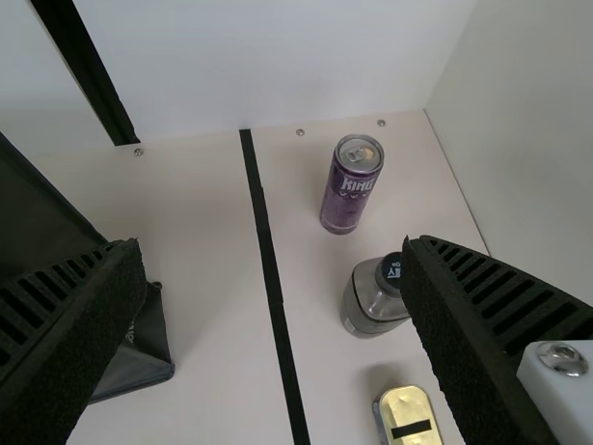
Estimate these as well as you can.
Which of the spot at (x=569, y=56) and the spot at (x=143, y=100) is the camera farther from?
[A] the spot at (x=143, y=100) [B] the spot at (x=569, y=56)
[A] the spot at (x=143, y=100)
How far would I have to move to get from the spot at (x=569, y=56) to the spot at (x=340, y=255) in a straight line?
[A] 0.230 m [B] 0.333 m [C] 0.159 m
[B] 0.333 m
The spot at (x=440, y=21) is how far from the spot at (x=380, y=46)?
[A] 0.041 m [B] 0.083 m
[B] 0.083 m
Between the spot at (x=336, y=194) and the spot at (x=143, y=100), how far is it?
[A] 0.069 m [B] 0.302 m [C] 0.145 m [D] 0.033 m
[B] 0.302 m
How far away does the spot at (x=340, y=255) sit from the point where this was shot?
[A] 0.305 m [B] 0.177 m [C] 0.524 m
[C] 0.524 m
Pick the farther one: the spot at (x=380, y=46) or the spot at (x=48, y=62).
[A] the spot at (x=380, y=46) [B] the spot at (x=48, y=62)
[A] the spot at (x=380, y=46)
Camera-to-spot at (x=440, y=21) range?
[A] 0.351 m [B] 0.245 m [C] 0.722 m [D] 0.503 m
[D] 0.503 m
